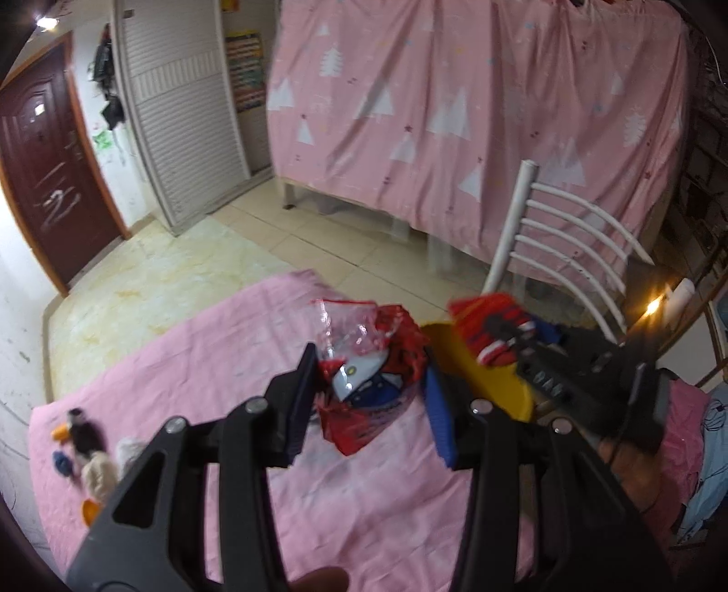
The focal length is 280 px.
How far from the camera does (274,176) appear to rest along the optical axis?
2.200 metres

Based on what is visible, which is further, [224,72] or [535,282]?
[224,72]

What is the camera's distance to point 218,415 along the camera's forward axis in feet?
0.700

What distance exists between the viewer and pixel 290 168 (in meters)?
1.541

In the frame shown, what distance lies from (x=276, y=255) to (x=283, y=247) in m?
0.074

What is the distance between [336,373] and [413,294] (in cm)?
122.5

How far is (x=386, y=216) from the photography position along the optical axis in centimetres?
158.3

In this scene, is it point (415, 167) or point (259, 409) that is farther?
point (415, 167)

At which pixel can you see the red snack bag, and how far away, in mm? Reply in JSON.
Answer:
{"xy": [368, 382], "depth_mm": 98}

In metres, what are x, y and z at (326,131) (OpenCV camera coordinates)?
(-0.211, -0.794, 1.259)

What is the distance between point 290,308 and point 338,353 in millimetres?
207

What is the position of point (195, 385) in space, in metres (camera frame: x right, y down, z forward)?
(-0.174, 0.099, 0.231)

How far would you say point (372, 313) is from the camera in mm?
112

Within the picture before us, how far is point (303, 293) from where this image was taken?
0.305 metres

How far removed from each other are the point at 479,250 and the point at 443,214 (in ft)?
0.721

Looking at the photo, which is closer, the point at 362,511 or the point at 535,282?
the point at 362,511

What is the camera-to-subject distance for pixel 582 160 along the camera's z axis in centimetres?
77.6

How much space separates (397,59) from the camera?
90.2 cm
